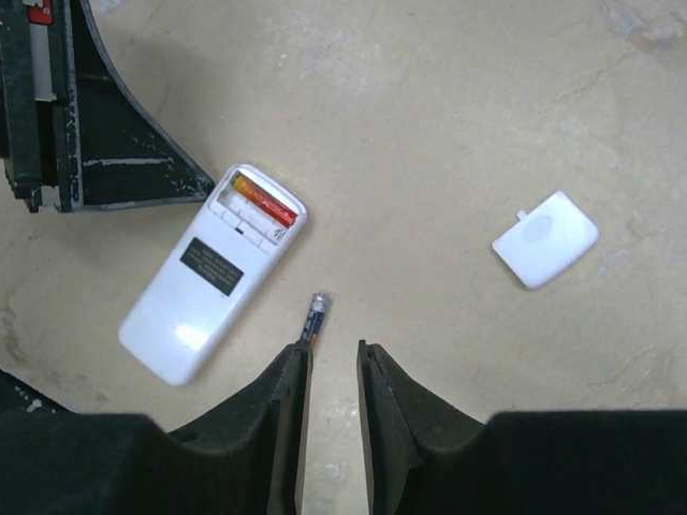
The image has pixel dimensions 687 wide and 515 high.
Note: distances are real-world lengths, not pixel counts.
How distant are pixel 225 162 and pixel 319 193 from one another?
6.2 cm

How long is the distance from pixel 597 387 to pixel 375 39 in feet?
0.771

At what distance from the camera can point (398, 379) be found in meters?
0.106

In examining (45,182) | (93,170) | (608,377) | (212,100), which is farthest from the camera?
(212,100)

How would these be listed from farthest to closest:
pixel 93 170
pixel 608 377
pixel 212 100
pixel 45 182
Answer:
1. pixel 212 100
2. pixel 608 377
3. pixel 93 170
4. pixel 45 182

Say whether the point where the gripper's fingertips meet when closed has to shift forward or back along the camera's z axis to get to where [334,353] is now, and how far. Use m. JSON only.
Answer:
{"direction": "forward", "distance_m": 0.128}

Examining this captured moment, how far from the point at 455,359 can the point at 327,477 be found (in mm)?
104

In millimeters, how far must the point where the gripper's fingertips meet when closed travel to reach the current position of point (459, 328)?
138

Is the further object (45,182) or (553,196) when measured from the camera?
(553,196)

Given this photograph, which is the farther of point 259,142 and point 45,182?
point 259,142

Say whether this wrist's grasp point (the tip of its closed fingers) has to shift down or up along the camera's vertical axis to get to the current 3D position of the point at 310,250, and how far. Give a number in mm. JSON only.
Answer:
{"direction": "up", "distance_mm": 32}

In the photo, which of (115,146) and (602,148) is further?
(602,148)

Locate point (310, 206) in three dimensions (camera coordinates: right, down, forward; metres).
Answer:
(-0.020, -0.030, 0.278)

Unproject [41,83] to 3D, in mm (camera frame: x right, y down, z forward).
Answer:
(-127, -73, 193)

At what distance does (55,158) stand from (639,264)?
0.982 ft

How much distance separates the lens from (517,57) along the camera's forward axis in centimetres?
26.3

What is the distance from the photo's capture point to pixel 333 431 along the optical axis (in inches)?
10.86

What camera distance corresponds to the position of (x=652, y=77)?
0.831 feet

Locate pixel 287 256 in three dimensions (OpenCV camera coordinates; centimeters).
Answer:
(-3.4, 0.0, 28.0)

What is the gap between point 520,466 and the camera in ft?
0.112

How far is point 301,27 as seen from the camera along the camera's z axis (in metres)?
0.280

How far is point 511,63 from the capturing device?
0.264 meters

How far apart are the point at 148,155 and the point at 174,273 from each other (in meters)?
0.068

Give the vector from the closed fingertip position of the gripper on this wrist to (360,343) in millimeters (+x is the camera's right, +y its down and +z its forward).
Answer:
(12, 19, 107)

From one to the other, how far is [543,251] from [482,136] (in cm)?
7.3

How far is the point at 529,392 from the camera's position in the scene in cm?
26.0

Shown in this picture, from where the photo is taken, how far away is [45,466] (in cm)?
3.1
